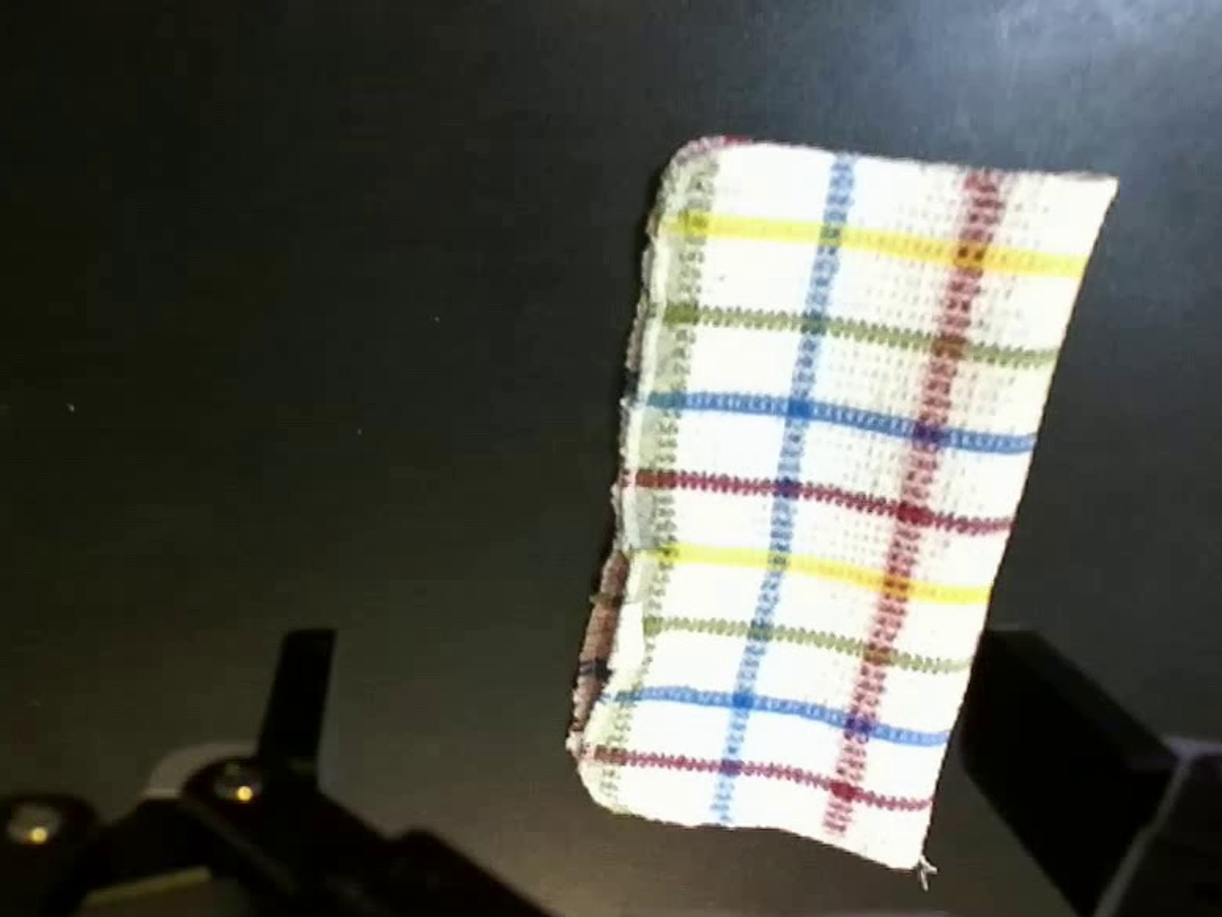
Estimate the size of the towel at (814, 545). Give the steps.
True span ≈ 24.6 cm
Opposite edges: (759, 826), (891, 159)
Span in the image = √((891 - 759)² + (826 - 159)²) = 680 px
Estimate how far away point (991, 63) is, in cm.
36.0
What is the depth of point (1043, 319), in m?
0.37
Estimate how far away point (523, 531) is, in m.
0.42
